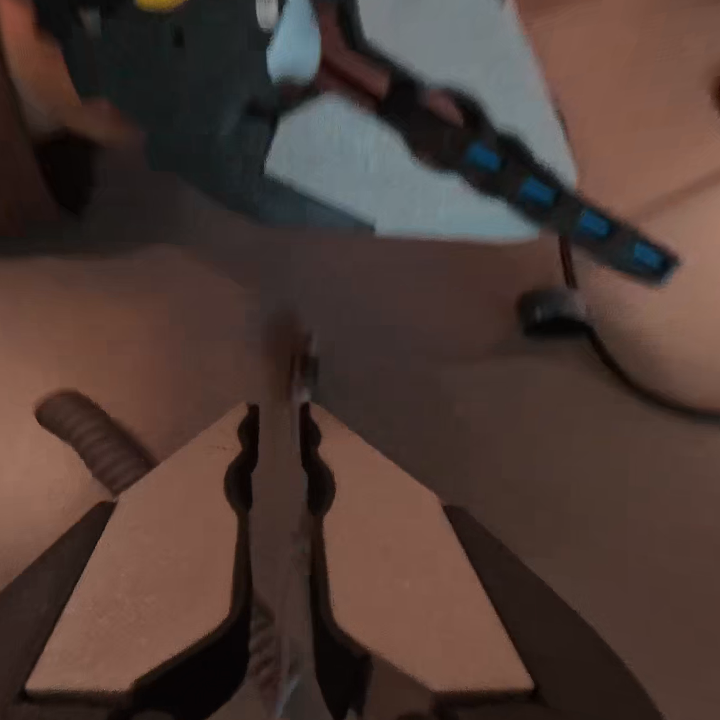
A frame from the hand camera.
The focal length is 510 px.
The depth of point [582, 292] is 9.8 in.
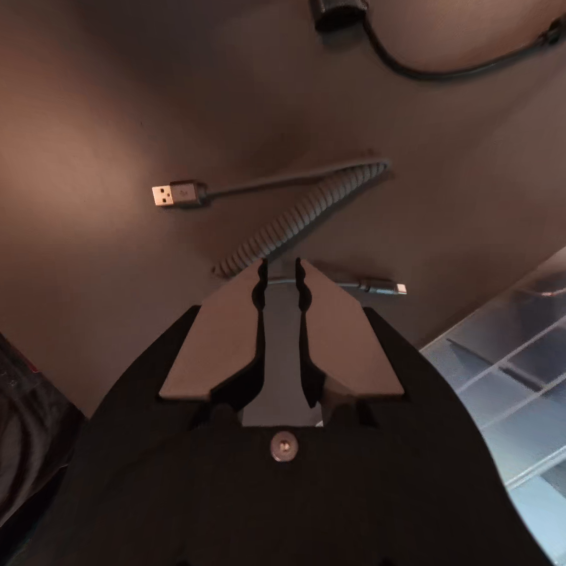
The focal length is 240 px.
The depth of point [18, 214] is 6.1 in.
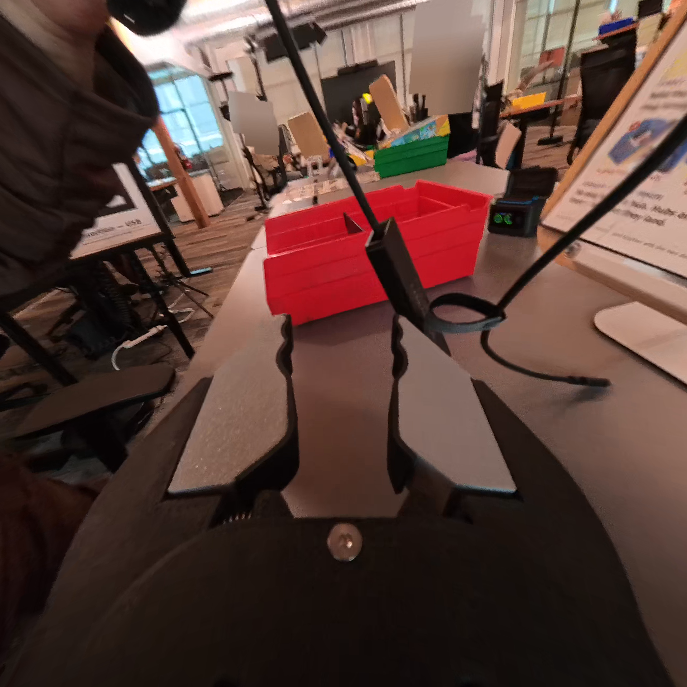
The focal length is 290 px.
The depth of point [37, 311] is 124.9 in.
